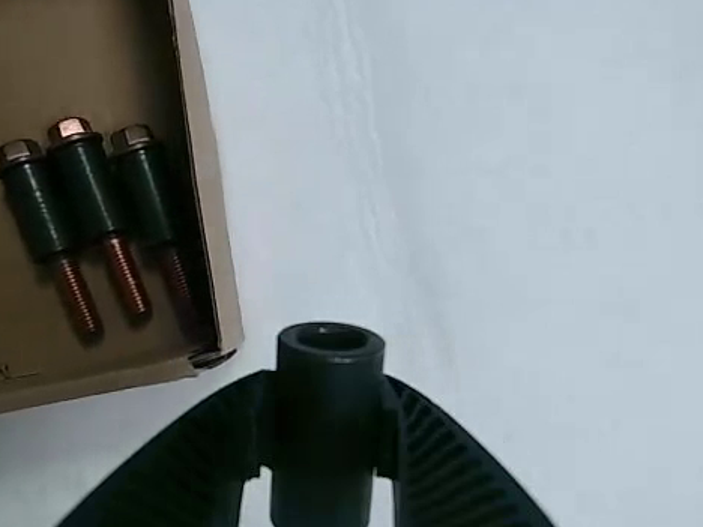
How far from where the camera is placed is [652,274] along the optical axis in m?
0.246

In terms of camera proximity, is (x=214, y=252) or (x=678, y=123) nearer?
(x=214, y=252)

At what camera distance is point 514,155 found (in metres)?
0.250

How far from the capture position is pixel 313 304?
24.9 cm

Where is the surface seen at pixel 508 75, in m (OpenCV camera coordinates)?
(0.057, -0.068, 0.251)

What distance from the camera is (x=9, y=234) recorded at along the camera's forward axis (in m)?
0.254

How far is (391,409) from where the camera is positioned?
0.129m

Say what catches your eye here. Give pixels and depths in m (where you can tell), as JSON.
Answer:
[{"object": "cardboard box", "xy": [193, 209]}, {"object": "black sleeve", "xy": [328, 436], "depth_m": 0.126}]

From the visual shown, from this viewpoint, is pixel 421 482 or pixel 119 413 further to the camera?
pixel 119 413

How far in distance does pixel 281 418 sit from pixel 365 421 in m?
0.016

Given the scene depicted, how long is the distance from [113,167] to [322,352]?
154 mm

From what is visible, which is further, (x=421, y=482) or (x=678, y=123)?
(x=678, y=123)

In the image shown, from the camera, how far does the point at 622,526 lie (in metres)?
0.241

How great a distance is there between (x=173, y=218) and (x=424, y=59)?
10.8cm

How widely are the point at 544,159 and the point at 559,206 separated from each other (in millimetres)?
18

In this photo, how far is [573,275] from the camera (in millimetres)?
247

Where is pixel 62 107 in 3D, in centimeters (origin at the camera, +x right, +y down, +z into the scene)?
(-10.7, -5.8, 25.4)

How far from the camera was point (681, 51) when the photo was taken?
0.250m
